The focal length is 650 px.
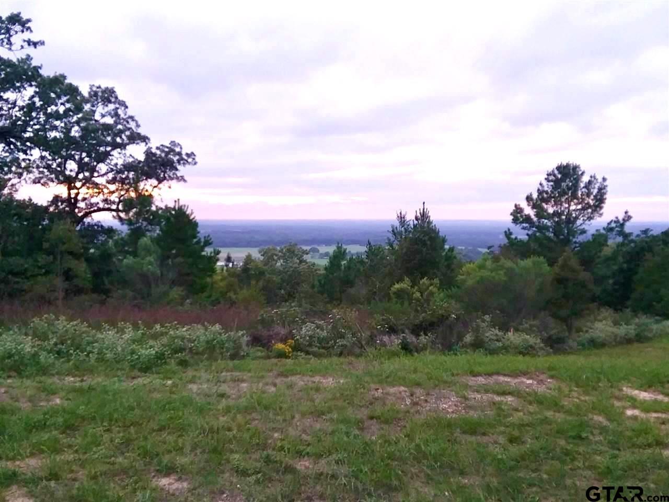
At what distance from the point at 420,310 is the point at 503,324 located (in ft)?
7.61

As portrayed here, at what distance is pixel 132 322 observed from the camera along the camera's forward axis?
9828 millimetres

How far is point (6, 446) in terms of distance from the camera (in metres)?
4.60

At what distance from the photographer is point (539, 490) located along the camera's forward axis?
415 centimetres

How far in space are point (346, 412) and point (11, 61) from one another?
20.7 meters

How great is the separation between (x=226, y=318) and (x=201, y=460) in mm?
6037

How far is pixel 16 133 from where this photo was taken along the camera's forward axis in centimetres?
2288

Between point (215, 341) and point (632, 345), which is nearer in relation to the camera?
point (215, 341)

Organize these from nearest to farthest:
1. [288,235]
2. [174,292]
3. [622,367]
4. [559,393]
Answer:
1. [559,393]
2. [622,367]
3. [174,292]
4. [288,235]

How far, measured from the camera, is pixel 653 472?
171 inches

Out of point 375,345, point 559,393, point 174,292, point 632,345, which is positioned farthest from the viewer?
point 174,292

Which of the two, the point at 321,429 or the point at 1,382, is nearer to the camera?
the point at 321,429

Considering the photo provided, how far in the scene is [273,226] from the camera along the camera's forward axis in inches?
1999

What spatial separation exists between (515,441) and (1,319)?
829cm

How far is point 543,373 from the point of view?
710 cm

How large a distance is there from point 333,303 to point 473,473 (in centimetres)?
1094

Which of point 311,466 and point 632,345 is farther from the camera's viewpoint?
point 632,345

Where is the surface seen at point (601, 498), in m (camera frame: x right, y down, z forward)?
(1.69, 1.57, 4.09)

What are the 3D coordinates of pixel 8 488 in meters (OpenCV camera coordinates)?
(-2.06, 1.50, 4.09)

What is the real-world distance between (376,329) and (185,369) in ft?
11.1

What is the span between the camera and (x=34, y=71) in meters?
22.1

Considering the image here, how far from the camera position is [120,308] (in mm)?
11383

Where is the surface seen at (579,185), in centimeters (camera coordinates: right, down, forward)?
(1267, -340, 3344)
